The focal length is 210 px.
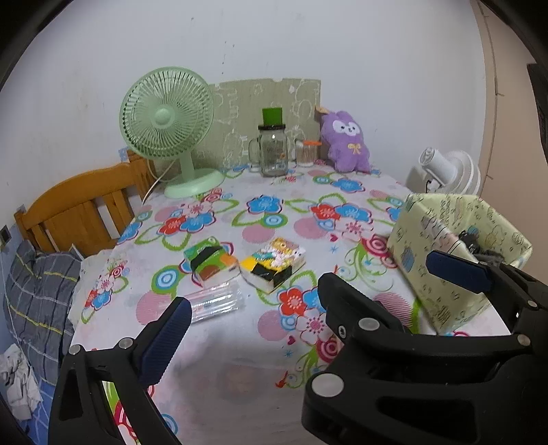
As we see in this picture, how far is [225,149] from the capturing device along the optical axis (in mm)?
602

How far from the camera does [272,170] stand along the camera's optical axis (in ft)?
1.729

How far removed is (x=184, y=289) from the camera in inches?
9.87

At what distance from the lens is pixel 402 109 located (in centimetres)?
59.1

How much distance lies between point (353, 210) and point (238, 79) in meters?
0.495

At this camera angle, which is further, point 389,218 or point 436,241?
point 389,218

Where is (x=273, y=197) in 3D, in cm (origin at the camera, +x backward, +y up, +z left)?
(-43.7, 8.7, 0.5)

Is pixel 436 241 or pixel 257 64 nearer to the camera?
pixel 436 241

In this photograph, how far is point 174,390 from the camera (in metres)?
0.144

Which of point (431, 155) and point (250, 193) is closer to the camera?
point (250, 193)

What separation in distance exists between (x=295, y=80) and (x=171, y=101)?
39.1 cm

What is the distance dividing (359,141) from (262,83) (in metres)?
0.338

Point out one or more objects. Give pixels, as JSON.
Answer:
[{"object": "clear plastic sleeve", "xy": [216, 301]}]

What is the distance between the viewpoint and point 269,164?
0.516m

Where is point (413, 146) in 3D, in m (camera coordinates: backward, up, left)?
(-0.691, 0.391, -0.581)

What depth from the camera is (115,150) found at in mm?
497

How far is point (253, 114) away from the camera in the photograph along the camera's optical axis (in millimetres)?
555

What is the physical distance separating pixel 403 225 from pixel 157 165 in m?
0.681
